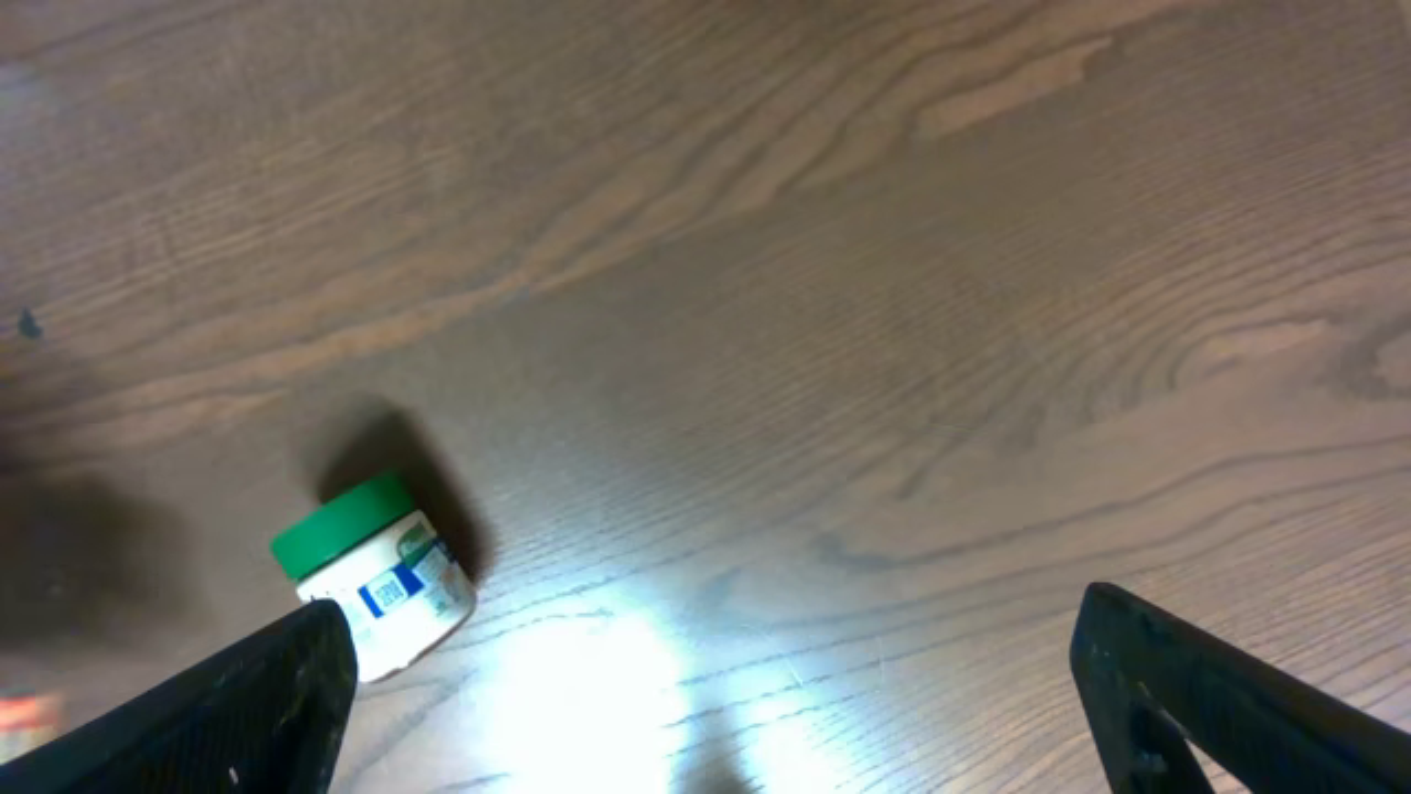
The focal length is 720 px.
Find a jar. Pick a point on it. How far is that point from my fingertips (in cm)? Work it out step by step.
Where the fingertips would meet: at (697, 657), depth ≈ 9.5 cm
Jar: at (364, 554), depth ≈ 32.3 cm
Forward = object depth - fingertip depth = 32.3 - 9.5 = 22.8 cm
Right of the fingertips ≈ -15.1 cm
Down from the fingertips ≈ 3.8 cm
Total distance = √(forward² + right² + down²) = √(22.8² + (-15.1)² + 3.8²) = 27.6 cm
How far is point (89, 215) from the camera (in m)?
0.374
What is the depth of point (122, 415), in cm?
38.2
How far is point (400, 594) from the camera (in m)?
0.321
